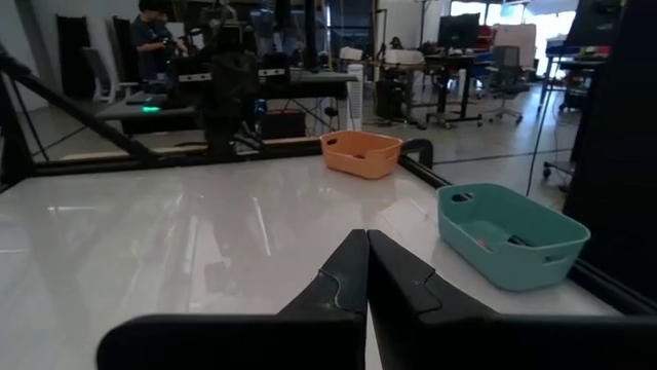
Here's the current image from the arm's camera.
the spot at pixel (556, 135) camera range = 4090 mm.
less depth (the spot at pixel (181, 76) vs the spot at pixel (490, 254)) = The spot at pixel (490, 254).
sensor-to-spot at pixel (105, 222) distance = 469 mm.
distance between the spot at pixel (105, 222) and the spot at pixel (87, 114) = 261 mm.
